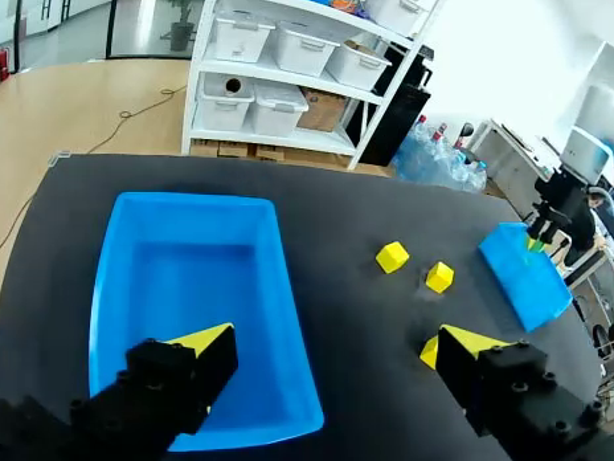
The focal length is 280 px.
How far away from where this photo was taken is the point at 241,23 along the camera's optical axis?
1.010 m

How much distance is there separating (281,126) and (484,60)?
1.883 m

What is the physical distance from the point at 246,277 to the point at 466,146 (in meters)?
2.799

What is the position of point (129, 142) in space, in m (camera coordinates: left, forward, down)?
(1.065, 1.345, -0.506)

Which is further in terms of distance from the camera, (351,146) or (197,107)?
(351,146)

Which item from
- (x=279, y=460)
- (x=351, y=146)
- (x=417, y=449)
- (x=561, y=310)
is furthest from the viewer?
(x=351, y=146)

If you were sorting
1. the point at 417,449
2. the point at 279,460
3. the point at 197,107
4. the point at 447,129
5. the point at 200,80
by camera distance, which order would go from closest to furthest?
the point at 279,460
the point at 417,449
the point at 200,80
the point at 197,107
the point at 447,129

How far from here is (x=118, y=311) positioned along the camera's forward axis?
21.2 cm

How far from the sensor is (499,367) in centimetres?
5.7

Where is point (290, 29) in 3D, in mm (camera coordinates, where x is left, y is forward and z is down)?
(110, 1133, -999)

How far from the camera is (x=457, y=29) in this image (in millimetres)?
1511

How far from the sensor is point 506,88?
1.914 metres

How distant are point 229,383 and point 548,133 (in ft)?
12.887

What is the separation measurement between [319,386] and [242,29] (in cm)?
138.4

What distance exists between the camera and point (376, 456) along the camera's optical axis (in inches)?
8.26

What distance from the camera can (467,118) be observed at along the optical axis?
84.76 inches

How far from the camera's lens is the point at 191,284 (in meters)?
0.280

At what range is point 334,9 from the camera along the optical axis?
1023mm

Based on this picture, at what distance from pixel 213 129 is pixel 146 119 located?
0.576m

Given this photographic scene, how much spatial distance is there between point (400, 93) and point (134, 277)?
177.0 centimetres

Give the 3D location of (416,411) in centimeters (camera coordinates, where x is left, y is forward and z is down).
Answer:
(-12.0, 25.4, 21.0)

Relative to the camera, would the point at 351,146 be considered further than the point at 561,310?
Yes

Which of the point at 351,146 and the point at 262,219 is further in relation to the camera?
the point at 351,146
